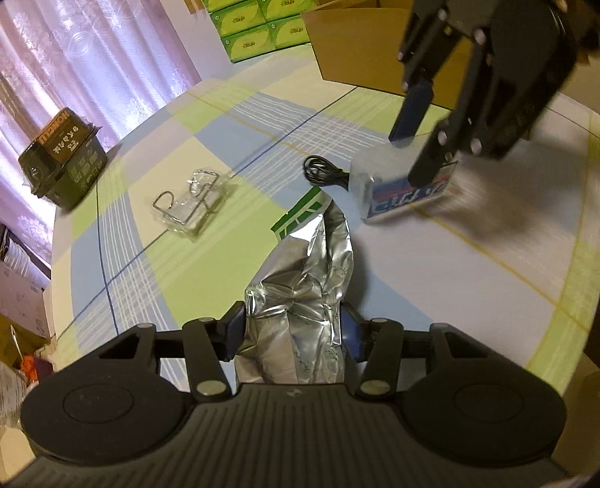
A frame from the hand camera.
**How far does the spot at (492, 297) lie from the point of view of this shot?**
about 6.2 in

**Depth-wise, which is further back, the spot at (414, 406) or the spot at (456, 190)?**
the spot at (456, 190)

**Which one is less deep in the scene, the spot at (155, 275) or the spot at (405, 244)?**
the spot at (405, 244)

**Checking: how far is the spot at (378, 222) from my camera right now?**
about 8.8 in

